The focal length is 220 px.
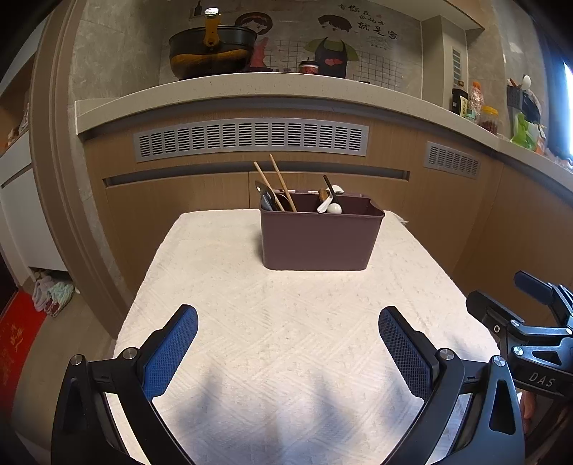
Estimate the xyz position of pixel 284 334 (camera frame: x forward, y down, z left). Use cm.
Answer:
(25.5, 11.4, 0.3)

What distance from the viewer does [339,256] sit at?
0.344 metres

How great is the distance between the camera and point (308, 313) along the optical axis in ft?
0.933

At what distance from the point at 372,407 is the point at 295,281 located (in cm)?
21.6

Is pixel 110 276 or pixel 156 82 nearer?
pixel 110 276

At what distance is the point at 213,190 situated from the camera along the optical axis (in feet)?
1.719

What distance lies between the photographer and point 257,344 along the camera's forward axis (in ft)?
0.788

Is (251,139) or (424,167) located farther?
(424,167)

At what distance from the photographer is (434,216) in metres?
0.622

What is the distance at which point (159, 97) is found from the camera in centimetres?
35.6

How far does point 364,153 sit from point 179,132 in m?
0.458

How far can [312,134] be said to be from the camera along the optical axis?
1.544 ft

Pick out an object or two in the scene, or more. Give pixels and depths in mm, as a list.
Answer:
- dark spatula (266, 197): 335 mm
- caddy (318, 239): 325 mm

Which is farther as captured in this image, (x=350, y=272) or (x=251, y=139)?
(x=251, y=139)

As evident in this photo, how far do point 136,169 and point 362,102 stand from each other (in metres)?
0.588

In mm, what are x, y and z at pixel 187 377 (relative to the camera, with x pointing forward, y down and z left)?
(192, 150, 111)

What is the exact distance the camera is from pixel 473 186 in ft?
1.861

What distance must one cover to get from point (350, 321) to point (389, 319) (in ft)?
0.632
